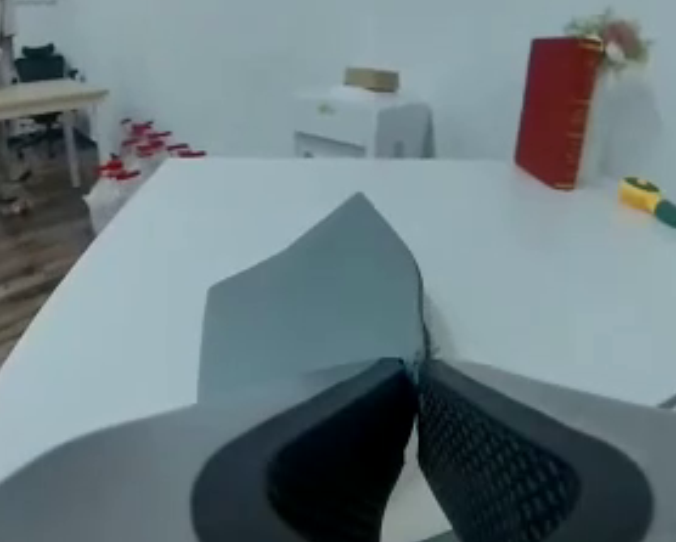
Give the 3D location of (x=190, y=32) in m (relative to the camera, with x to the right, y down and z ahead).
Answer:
(-0.811, -1.162, 1.620)

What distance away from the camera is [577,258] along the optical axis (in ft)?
1.254

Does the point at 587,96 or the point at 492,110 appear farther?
the point at 492,110

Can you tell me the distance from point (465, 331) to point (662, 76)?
2.777 ft

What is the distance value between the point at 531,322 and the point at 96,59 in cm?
368.0

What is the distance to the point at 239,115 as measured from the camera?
159.8 centimetres

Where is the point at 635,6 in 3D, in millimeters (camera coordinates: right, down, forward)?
(679, -585, 525)

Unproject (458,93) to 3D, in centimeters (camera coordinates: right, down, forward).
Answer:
(33.5, -49.9, 92.3)

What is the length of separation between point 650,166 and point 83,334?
1.080m

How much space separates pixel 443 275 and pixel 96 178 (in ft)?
10.041

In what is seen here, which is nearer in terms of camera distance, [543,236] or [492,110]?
[543,236]

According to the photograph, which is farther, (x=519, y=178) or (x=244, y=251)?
(x=519, y=178)

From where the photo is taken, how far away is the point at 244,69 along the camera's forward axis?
1.453m

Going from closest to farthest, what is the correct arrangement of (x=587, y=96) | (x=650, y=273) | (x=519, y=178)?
(x=650, y=273)
(x=587, y=96)
(x=519, y=178)

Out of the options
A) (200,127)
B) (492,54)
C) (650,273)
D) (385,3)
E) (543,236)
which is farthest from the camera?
(200,127)

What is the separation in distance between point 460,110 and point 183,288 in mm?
906

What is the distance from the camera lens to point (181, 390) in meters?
0.246

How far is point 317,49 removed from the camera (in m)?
1.169

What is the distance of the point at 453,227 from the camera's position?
1.487 feet

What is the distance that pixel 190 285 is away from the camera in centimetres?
34.2

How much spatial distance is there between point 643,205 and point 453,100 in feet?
2.065

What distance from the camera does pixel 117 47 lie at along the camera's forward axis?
2.250 m

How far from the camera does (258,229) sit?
43.6cm
